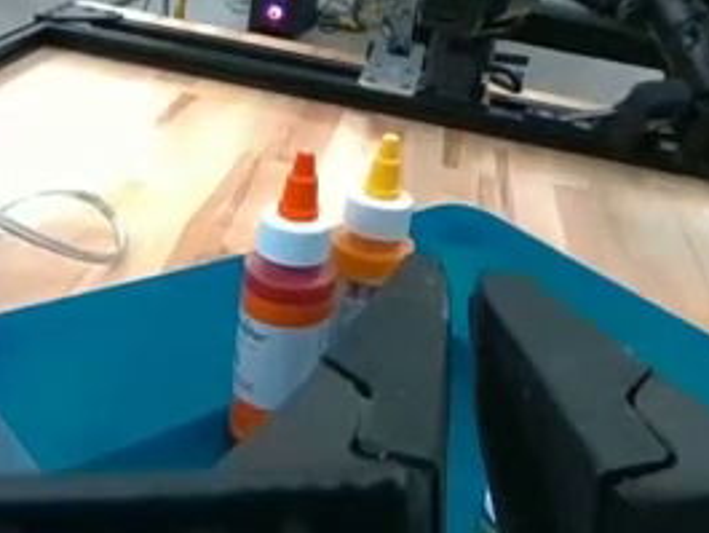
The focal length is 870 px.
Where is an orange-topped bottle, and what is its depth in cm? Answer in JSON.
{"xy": [290, 274], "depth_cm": 32.4}
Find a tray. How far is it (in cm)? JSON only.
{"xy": [94, 368], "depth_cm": 32.9}
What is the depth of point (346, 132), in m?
0.82
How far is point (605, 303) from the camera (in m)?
0.40
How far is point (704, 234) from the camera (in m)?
0.75
